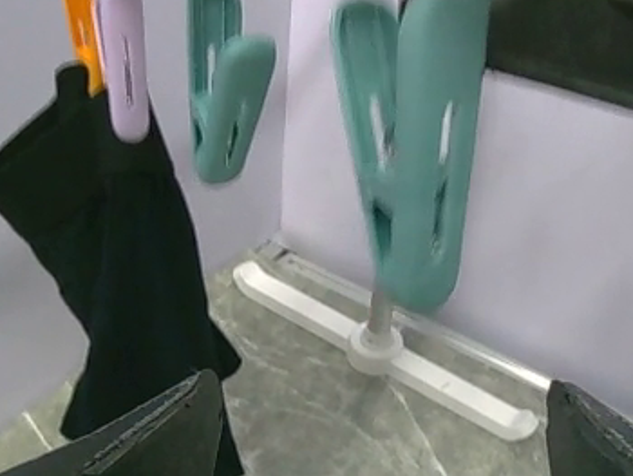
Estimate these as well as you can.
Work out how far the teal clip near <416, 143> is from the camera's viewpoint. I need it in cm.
12.4

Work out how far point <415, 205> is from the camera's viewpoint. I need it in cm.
12.7

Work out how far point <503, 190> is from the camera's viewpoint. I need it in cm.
72.5

